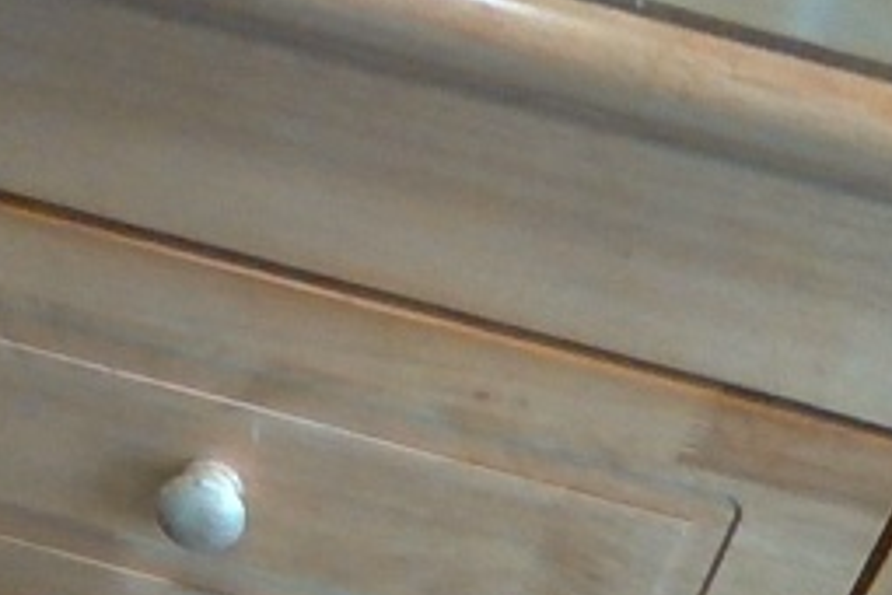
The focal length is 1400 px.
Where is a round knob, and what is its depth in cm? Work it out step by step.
Pixel: (197, 509)
Endpoints: (202, 460), (202, 551)
Size in pixels = 551 − 460 = 91 px
Real size ≈ 2.6 cm
Depth = focal length × real size ÷ size in pixels = 1400 × 2.6 ÷ 91 = 40.0 cm
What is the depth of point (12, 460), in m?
0.414
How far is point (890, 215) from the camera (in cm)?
33.2
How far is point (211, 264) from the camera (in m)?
0.369
